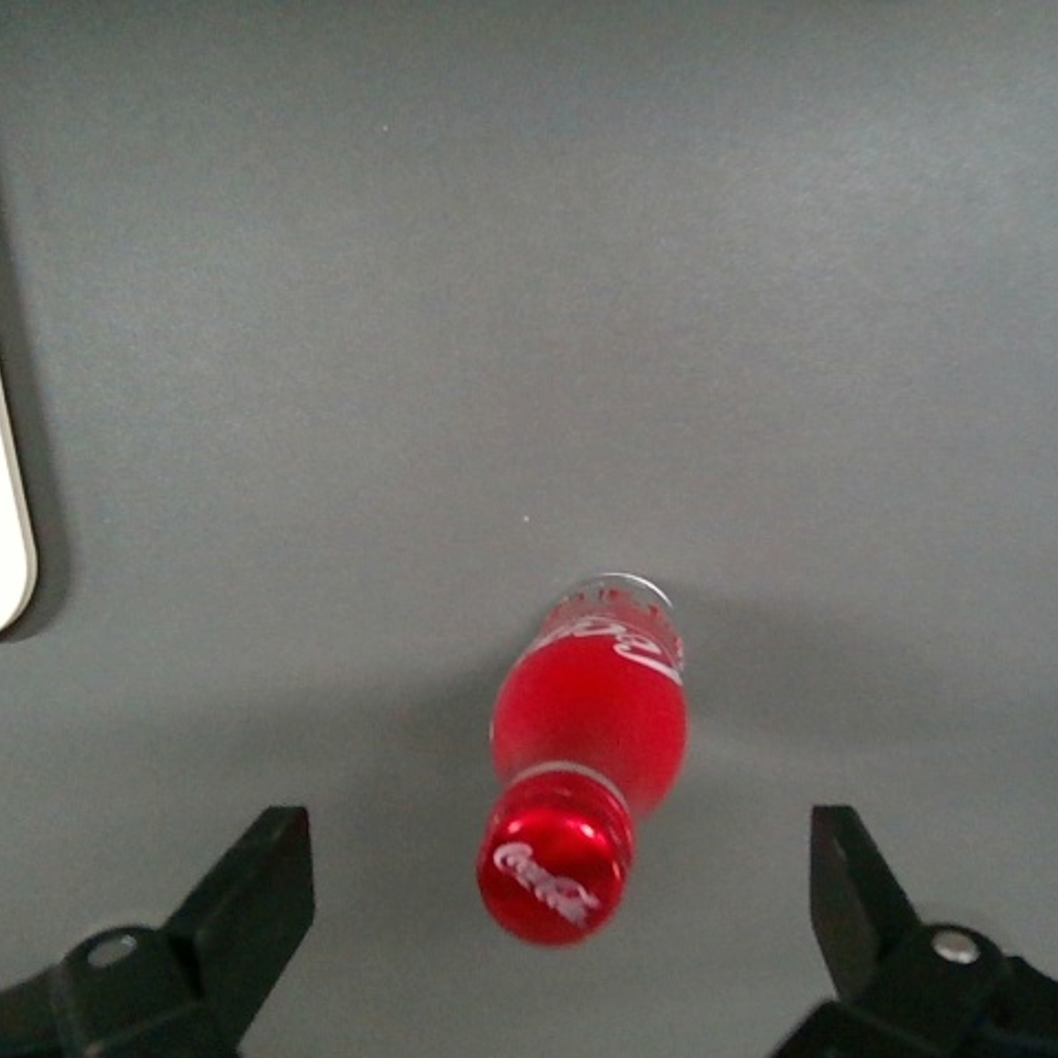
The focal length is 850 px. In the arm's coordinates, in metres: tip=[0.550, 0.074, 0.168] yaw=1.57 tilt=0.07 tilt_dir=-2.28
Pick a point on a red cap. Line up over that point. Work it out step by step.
Red cap: at (558, 847)
Where the gripper would land: (551, 822)
Gap right in the image ≈ 0.002 m
Gap up in the image ≈ 0.000 m
Image right, in the arm's axes = (cos(yaw), sin(yaw)) = (cos(1.57), sin(1.57)) = (0.001, 1.000)
Image up, in the arm's axes = (-sin(yaw), cos(yaw)) = (-1.000, 0.001)
Move = gap right · image right + gap up · image up = 0.002 · (0.001, 1.000) + 0.000 · (-1.000, 0.001) = (0.000, 0.002) m
New position = tip + move = (0.550, 0.074) + (0.000, 0.002) = (0.550, 0.076) m
Length of the move = √(0.000² + 0.002²) = 0.002 m
Lined up to begin with (within 0.02 m)? 0.002 < 0.02, so yes
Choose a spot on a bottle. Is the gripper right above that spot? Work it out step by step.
Bottle: at (587, 717)
Where the gripper would land: (551, 822)
Gap right in the image ≈ 0.003 m
Gap up in the image ≈ 0.007 m
Image right, in the arm's axes = (cos(yaw), sin(yaw)) = (cos(1.57), sin(1.57)) = (0.001, 1.000)
Image up, in the arm's axes = (-sin(yaw), cos(yaw)) = (-1.000, 0.001)
Move = gap right · image right + gap up · image up = 0.003 · (0.001, 1.000) + 0.007 · (-1.000, 0.001) = (-0.007, 0.003) m
New position = tip + move = (0.550, 0.074) + (-0.007, 0.003) = (0.543, 0.077) m
Length of the move = √((-0.007)² + 0.003²) = 0.008 m
Lined up (within 0.02 m)? 0.008 < 0.02, so yes
